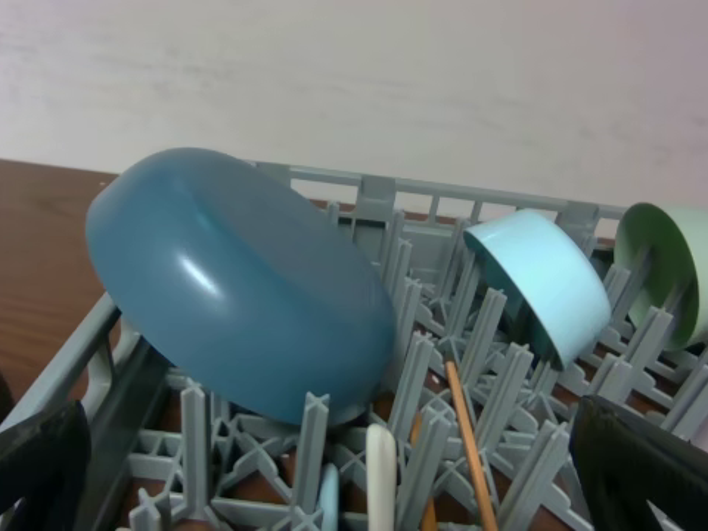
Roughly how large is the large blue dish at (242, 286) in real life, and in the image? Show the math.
Actual size ≈ 17.3 cm
Opposite edges: (112, 181), (374, 387)
Size in the image = √((374 − 112)² + (387 − 181)²) = 333 px
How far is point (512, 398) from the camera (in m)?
0.263
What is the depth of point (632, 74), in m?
0.511
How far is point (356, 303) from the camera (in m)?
0.263
